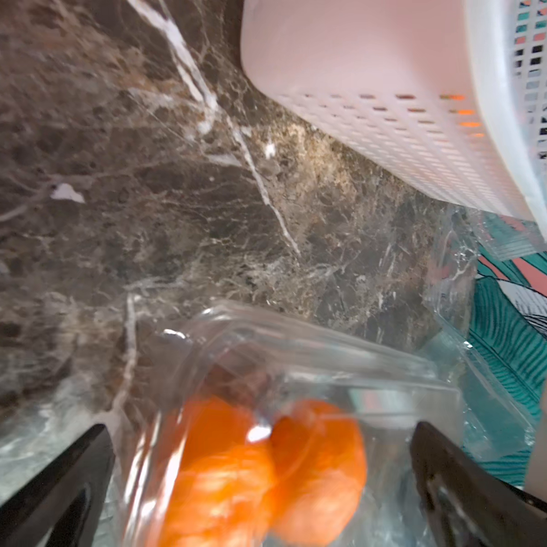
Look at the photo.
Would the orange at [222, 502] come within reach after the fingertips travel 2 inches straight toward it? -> yes
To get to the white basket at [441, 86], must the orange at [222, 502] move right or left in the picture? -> right
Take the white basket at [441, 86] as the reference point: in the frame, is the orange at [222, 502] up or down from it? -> down
